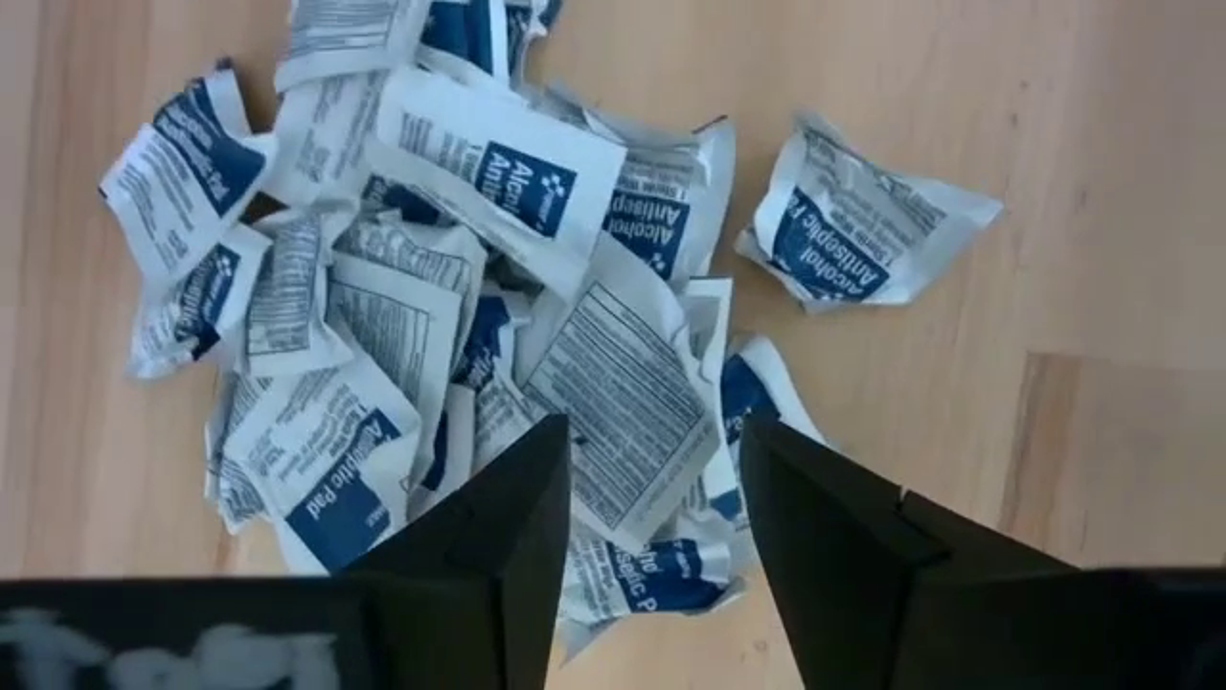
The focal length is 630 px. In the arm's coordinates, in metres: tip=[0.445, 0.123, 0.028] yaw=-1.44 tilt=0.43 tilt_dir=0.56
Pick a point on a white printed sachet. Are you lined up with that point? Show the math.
White printed sachet: at (862, 229)
Where the gripper would land: (675, 443)
Error right in the image ≈ 0.039 m
Error up in the image ≈ 0.045 m
Image right, in the arm's axes = (cos(yaw), sin(yaw)) = (cos(-1.44), sin(-1.44)) = (0.130, -0.991)
Image up, in the arm's axes = (-sin(yaw), cos(yaw)) = (0.991, 0.130)
Move = error right · image right + error up · image up = 0.039 · (0.130, -0.991) + 0.045 · (0.991, 0.130) = (0.050, -0.033) m
Target = tip + move = (0.445, 0.123) + (0.050, -0.033) = (0.495, 0.090) m
Distance to move = √(0.050² + (-0.033)²) = 0.060 m
Lined up (within 0.02 m)? 0.060 ≥ 0.02, so no
